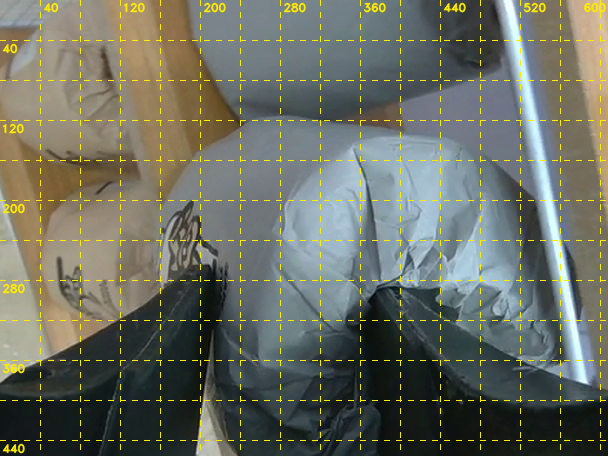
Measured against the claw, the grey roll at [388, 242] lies right.
